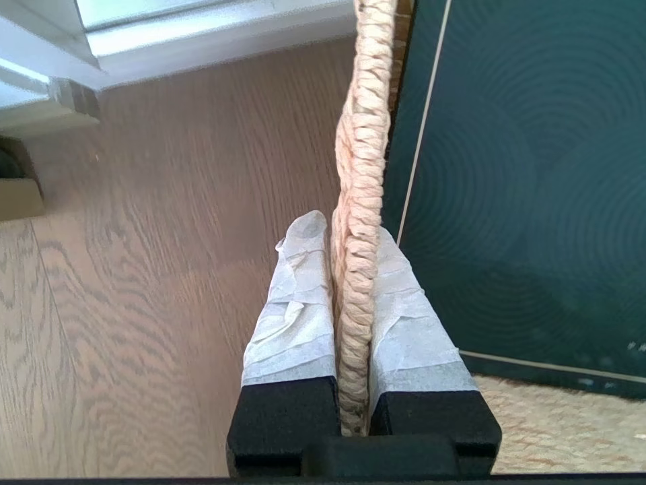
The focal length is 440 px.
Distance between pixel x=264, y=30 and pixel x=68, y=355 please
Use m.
0.460 metres
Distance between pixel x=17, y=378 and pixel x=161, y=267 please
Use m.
0.242 metres
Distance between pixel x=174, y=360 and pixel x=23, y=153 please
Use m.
0.308 metres
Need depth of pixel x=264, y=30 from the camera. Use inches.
18.2 inches
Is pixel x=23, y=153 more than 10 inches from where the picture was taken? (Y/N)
Y
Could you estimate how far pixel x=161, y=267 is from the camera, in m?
0.533 metres
